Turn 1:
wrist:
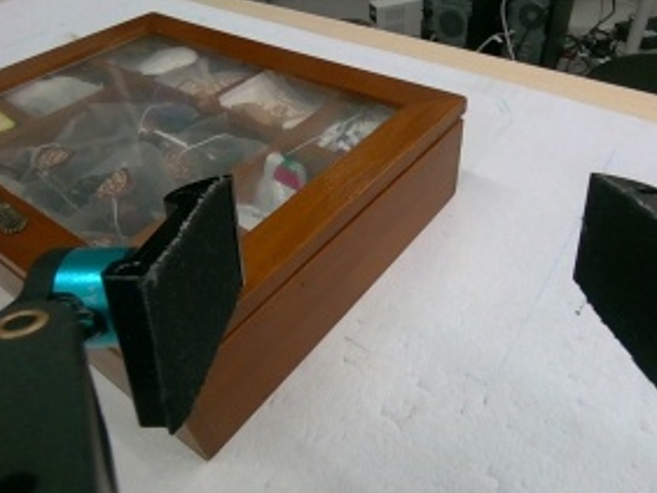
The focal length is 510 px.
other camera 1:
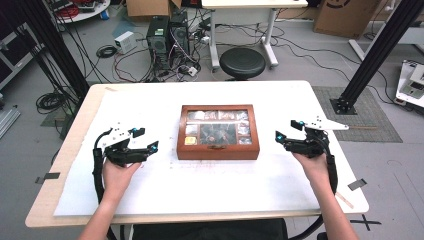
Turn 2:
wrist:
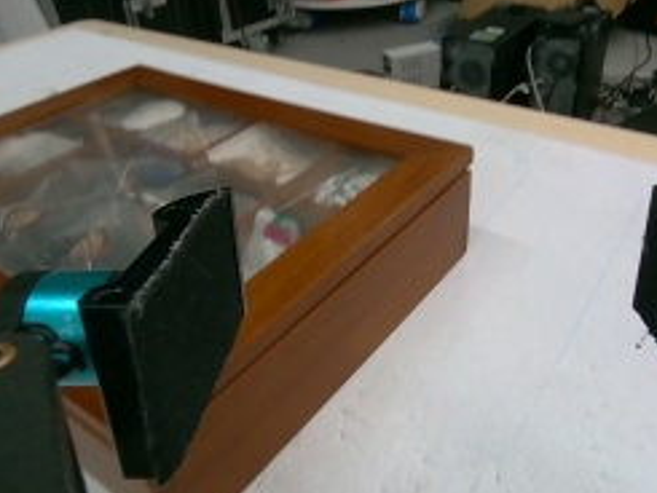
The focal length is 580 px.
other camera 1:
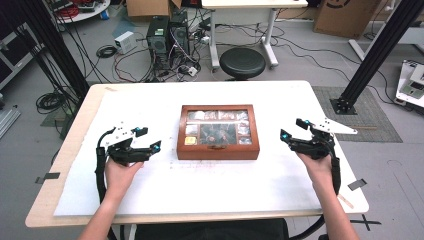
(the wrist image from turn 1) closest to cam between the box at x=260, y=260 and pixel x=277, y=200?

The box at x=260, y=260.

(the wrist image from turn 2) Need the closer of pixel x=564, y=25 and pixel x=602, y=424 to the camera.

Pixel x=602, y=424.

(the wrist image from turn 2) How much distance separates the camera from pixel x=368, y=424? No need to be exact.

Around 230 mm.

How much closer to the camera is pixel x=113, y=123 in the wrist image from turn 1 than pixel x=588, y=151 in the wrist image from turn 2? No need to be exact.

98 mm.

